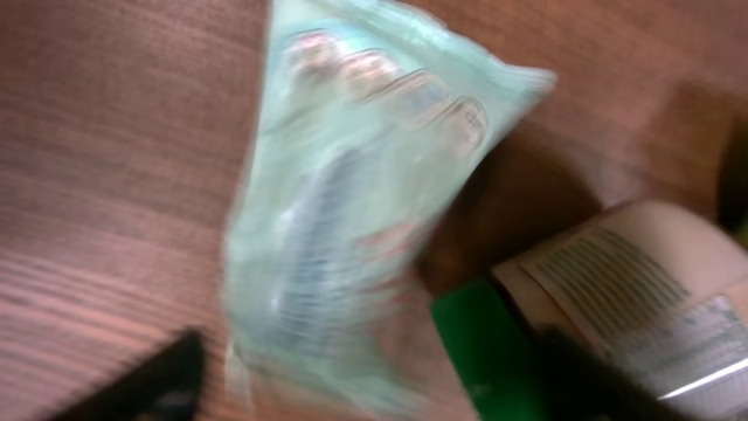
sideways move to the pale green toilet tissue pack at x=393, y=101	right 0.3 inches
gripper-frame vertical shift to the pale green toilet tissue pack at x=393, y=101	up 1.9 inches
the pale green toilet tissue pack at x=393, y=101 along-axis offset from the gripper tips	2.6 inches
